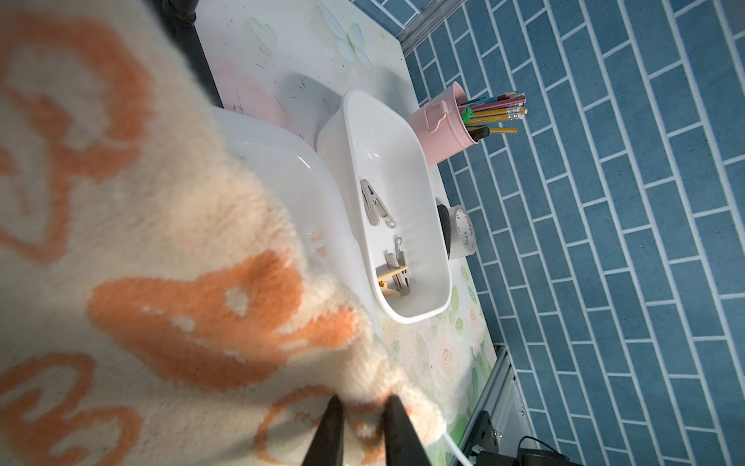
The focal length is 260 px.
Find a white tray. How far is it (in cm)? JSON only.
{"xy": [368, 146], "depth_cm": 36.6}
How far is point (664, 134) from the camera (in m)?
0.416
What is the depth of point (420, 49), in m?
0.610
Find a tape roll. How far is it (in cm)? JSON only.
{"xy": [461, 228], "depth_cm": 48.6}
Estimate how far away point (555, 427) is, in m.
0.602
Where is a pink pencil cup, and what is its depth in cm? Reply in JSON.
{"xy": [435, 122], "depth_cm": 38.8}
